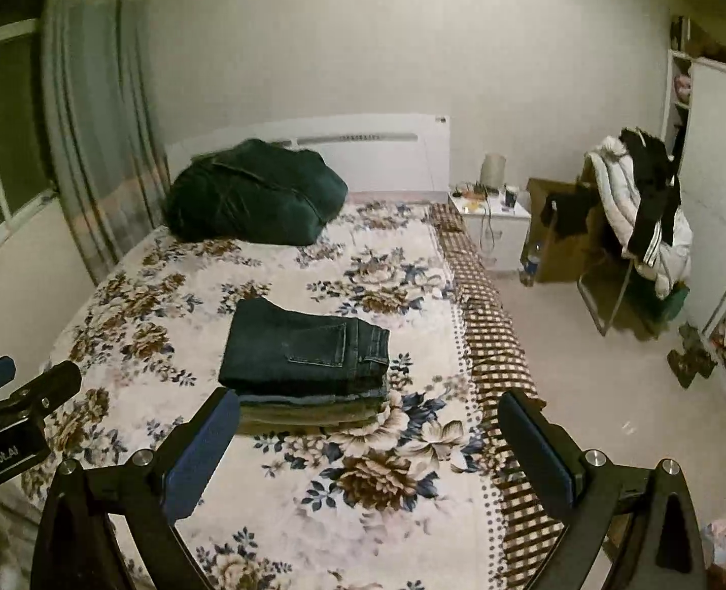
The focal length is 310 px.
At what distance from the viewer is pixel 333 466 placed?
22.75 inches

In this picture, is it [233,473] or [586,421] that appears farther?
[586,421]

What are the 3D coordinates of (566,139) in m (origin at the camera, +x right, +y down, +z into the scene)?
(1.373, -1.064, 1.585)

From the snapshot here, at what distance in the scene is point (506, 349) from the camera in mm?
801

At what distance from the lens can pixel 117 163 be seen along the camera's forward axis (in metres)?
1.29

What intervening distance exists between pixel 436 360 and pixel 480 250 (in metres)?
1.16

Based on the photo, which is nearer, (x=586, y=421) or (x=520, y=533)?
(x=520, y=533)

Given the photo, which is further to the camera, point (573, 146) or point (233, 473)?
point (573, 146)

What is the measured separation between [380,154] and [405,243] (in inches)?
28.72

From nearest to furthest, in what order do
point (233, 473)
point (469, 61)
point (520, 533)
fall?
point (520, 533) → point (233, 473) → point (469, 61)

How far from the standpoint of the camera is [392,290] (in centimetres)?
103.6

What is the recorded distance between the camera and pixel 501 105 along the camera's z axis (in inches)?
59.47

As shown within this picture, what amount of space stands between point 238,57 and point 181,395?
5.983 ft

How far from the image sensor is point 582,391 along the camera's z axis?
1192 millimetres

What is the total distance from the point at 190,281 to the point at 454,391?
103.0 cm

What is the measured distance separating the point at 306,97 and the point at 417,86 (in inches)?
25.64

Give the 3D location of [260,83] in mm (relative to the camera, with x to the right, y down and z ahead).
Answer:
(-612, -1255, 1472)

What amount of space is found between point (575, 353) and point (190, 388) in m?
1.73

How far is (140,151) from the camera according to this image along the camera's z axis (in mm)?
1462

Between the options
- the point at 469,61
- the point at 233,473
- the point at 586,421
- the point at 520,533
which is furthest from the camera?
the point at 469,61

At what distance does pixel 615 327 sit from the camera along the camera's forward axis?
57.99 inches

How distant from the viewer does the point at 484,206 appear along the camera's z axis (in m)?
1.66

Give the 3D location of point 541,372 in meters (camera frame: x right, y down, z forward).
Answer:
(0.871, 0.375, 1.317)
